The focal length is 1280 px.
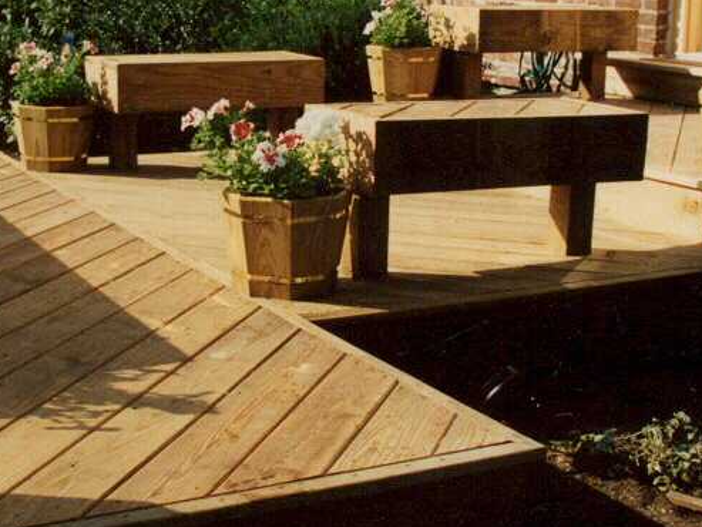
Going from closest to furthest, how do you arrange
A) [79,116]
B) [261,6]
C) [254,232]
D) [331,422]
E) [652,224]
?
[331,422], [254,232], [652,224], [79,116], [261,6]

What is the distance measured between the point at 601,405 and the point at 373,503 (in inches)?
70.5

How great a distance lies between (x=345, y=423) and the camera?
346cm

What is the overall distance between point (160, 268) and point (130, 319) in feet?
2.17

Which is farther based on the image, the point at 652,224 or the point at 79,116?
the point at 79,116

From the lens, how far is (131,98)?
6560 millimetres

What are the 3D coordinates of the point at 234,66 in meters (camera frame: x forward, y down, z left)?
(6.66, -1.04, 0.61)

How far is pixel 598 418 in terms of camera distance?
4603 millimetres

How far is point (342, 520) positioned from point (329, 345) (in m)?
1.03

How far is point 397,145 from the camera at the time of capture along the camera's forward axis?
4.55 meters

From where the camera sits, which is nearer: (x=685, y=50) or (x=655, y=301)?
(x=655, y=301)

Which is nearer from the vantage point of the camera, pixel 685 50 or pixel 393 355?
pixel 393 355

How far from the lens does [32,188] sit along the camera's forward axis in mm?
6548

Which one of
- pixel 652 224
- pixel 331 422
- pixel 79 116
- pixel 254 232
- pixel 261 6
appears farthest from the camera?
pixel 261 6

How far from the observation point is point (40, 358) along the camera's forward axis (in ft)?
13.0

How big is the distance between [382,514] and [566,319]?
184 cm

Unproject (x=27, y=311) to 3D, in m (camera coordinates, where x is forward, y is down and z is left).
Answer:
(4.45, 0.17, 1.14)

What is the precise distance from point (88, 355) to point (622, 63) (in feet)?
15.1

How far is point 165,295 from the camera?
4.66 m

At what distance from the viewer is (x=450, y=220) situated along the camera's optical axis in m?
6.00

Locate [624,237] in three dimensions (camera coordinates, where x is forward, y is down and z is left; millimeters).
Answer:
(5699, -119, -1190)

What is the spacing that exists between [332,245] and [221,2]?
507cm

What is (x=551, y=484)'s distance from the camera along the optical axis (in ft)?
13.1
